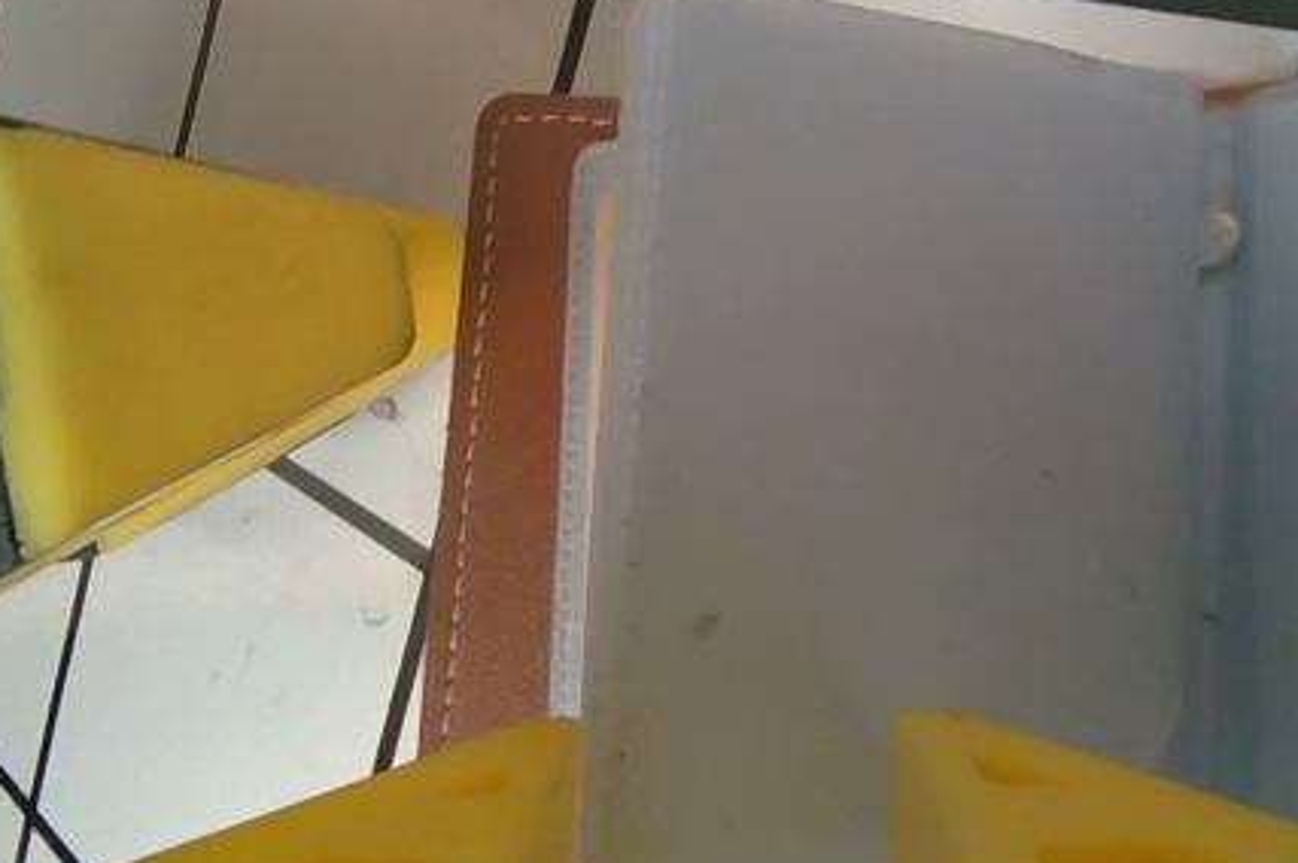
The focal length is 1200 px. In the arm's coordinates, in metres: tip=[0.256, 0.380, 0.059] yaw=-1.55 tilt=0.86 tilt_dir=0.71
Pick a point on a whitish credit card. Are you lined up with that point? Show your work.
Whitish credit card: pixel (886, 472)
Spot straight below the gripper: (743, 774)
Offset right in the image ≈ 0.011 m
Offset up in the image ≈ 0.023 m
Image right, in the arm's axes = (cos(yaw), sin(yaw)) = (cos(-1.55), sin(-1.55)) = (0.021, -1.000)
Image up, in the arm's axes = (-sin(yaw), cos(yaw)) = (1.000, 0.021)
Move = offset right · image right + offset up · image up = 0.011 · (0.021, -1.000) + 0.023 · (1.000, 0.021) = (0.023, -0.011) m
Target = tip + move = (0.256, 0.380) + (0.023, -0.011) = (0.279, 0.369) m
Distance to move = √(0.023² + (-0.011)²) = 0.025 m
Lined up (within 0.02 m)? 0.025 ≥ 0.02, so no
